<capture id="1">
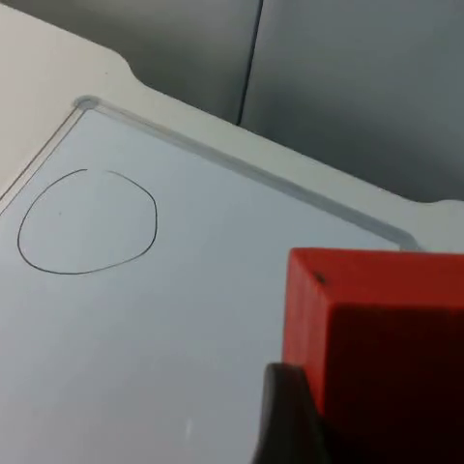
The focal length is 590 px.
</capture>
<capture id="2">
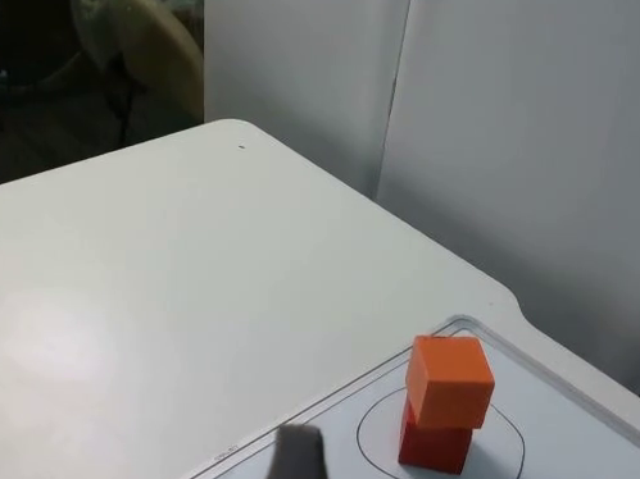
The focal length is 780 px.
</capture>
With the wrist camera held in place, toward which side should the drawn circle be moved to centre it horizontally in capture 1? right
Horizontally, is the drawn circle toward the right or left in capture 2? right
